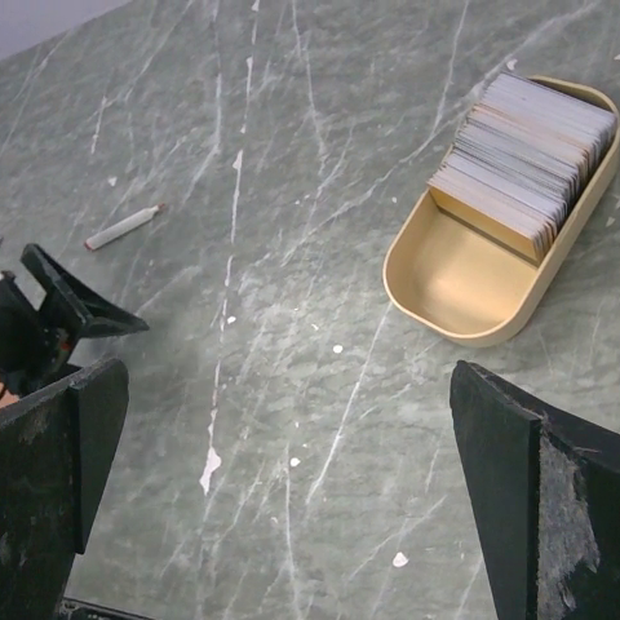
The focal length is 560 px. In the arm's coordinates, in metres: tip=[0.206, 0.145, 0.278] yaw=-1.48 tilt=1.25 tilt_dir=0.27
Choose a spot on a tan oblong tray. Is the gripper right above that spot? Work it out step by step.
Tan oblong tray: at (468, 287)
Where the gripper would land: (492, 454)
Error right in the image ~ -0.004 m
Error up in the image ~ 0.119 m
Image right, in the arm's axes = (cos(yaw), sin(yaw)) = (cos(-1.48), sin(-1.48)) = (0.091, -0.996)
Image up, in the arm's axes = (-sin(yaw), cos(yaw)) = (0.996, 0.091)
Move = error right * image right + error up * image up = -0.004 * (0.091, -0.996) + 0.119 * (0.996, 0.091) = (0.118, 0.015) m
New position = tip + move = (0.206, 0.145) + (0.118, 0.015) = (0.324, 0.160) m
Distance to move = sqrt(0.118**2 + 0.015**2) = 0.119 m
Lined up (within 0.02 m)? 0.119 >= 0.02, so no
